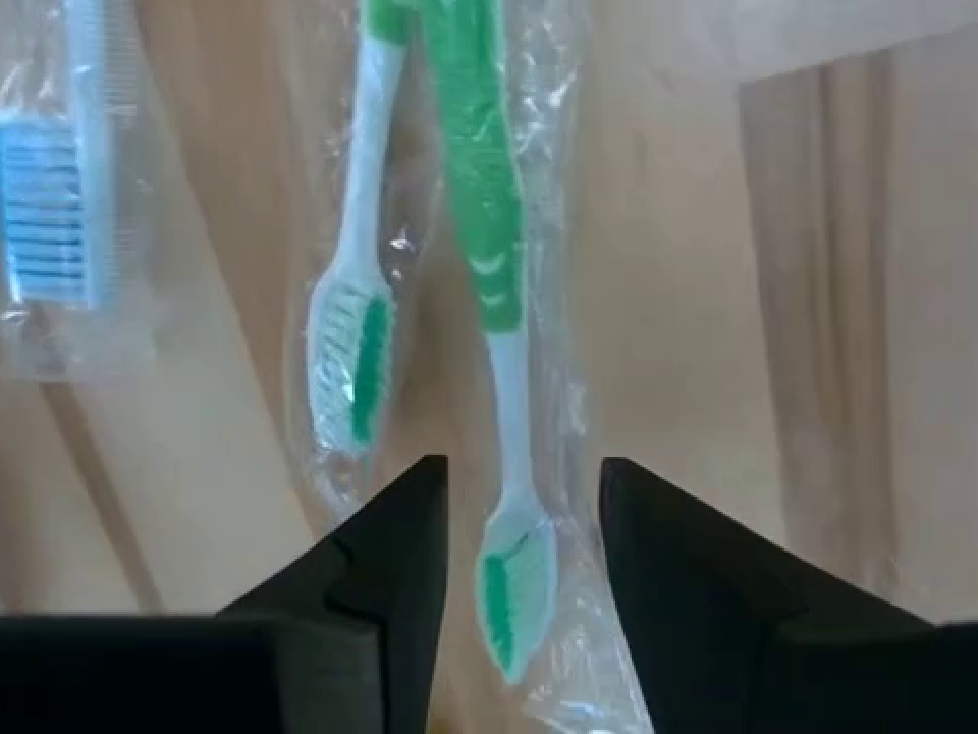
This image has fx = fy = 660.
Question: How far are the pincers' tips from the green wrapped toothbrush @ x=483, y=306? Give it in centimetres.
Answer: I estimate 3.0 centimetres.

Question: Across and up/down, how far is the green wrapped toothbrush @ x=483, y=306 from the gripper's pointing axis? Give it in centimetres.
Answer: Move 0.7 centimetres to the left and 2.6 centimetres up.

